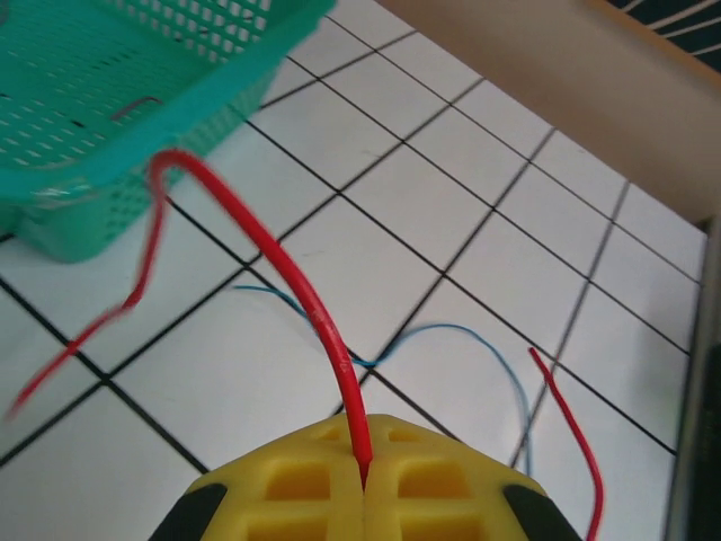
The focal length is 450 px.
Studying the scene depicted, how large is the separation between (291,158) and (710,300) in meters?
0.406

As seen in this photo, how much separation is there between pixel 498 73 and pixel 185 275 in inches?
18.55

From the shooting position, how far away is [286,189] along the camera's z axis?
0.324m

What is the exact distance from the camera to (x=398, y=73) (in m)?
0.462

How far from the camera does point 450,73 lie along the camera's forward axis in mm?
497

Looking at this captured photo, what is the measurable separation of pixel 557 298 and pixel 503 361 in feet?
0.287

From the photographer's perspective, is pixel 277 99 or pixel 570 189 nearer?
pixel 277 99

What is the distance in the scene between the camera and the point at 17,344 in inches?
8.44

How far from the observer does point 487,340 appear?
306 millimetres

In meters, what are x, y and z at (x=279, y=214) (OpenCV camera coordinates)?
(-0.054, -0.040, 0.310)

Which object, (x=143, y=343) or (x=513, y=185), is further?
(x=513, y=185)

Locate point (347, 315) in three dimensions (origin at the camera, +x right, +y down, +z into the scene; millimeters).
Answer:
(-7, 27, 283)

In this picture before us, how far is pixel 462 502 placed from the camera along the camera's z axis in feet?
0.199

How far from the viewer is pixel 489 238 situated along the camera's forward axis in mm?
365

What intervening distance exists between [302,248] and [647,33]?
43.7 cm

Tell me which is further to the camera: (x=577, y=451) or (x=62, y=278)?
(x=577, y=451)

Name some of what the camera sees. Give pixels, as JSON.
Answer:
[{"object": "teal basket", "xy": [101, 135]}, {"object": "red cable", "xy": [282, 259]}]

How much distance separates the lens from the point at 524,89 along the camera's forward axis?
21.41 inches
